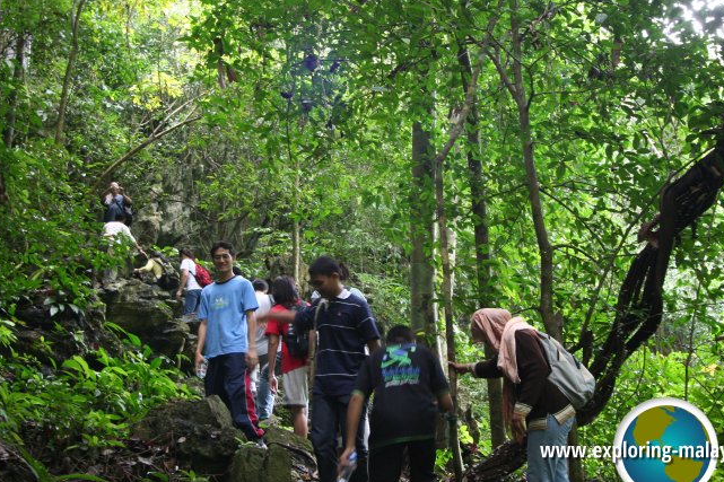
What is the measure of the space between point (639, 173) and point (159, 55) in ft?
55.4

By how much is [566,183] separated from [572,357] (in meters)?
2.36

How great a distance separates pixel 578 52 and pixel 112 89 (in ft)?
43.5

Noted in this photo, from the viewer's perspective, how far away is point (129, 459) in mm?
5645

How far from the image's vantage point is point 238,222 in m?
21.7

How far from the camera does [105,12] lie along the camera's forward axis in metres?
17.4

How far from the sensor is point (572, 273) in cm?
657

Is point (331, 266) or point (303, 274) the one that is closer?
point (331, 266)

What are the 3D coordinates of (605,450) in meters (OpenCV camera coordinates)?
(2.14, 1.84, 5.95)

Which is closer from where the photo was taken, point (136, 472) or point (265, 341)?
point (136, 472)

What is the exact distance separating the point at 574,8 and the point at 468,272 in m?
2.59

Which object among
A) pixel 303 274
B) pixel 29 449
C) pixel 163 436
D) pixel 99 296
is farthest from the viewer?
pixel 303 274

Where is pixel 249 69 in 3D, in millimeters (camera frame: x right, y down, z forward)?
(-1160, -1766, 6919)

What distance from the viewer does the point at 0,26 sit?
22.2 ft

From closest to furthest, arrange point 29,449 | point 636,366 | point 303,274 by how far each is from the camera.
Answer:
point 29,449 → point 636,366 → point 303,274

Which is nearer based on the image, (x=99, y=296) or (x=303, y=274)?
(x=99, y=296)

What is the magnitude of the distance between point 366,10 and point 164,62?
15436 millimetres

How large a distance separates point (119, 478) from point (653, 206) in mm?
5089

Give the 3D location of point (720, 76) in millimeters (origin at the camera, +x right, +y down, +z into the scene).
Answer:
(2871, -1323, 5370)

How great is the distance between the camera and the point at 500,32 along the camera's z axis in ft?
24.1

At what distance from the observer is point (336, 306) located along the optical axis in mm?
5708

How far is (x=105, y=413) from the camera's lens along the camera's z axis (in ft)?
21.5

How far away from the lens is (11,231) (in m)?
5.42
